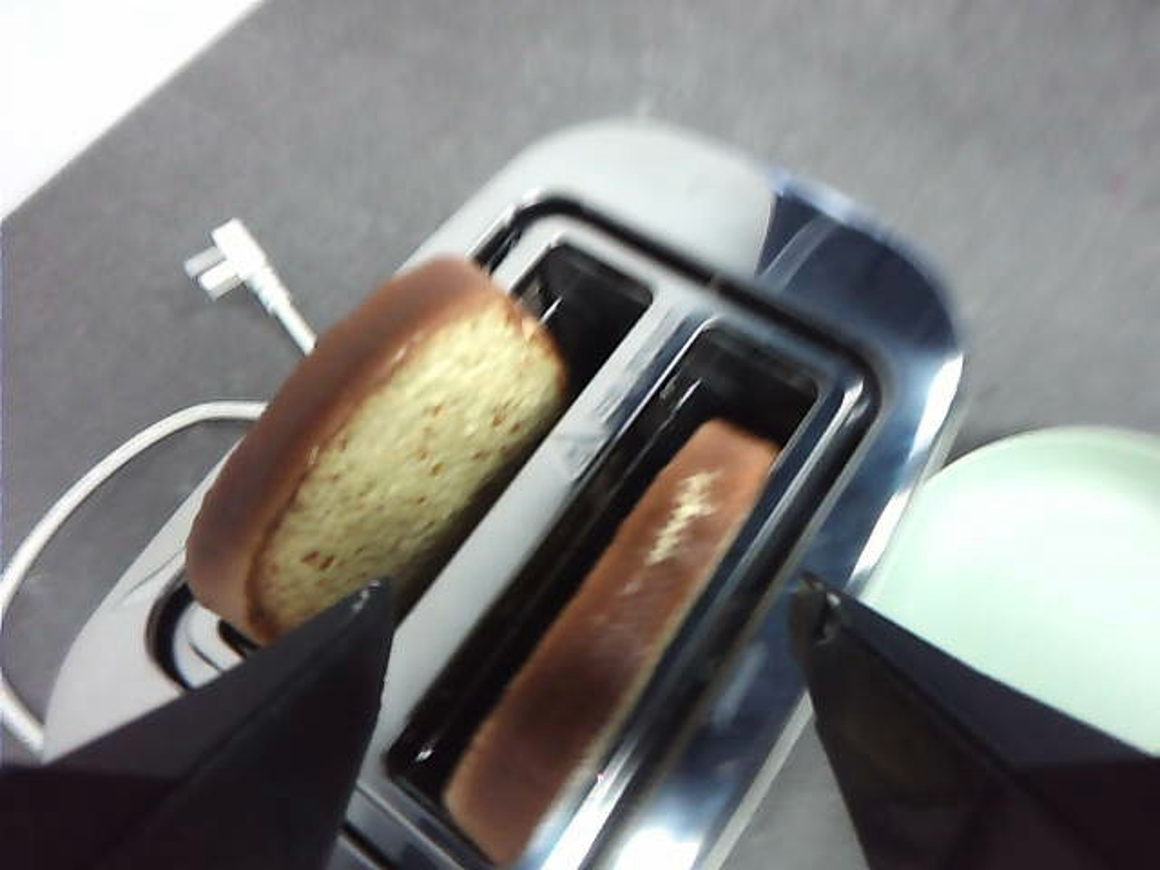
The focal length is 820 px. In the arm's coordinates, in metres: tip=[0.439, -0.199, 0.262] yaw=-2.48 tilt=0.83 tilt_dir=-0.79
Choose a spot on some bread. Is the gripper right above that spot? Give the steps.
Bread: at (377, 452)
Going straight down, the gripper lands at: (619, 656)
Error right in the picture ≈ -0.058 m
Error up in the picture ≈ 0.050 m
Picture right, in the arm's axes = (cos(yaw), sin(yaw)) = (cos(-2.48), sin(-2.48)) = (-0.789, -0.614)
Picture up, in the arm's axes = (-sin(yaw), cos(yaw)) = (0.614, -0.789)
Move = error right × picture right + error up × picture up = -0.058 × (-0.789, -0.614) + 0.050 × (0.614, -0.789) = (0.076, -0.004) m
New position = tip + move = (0.439, -0.199) + (0.076, -0.004) = (0.515, -0.203) m
Length of the move = √(0.076² + (-0.004)²) = 0.076 m
Lined up (within 0.02 m)? 0.076 ≥ 0.02, so no
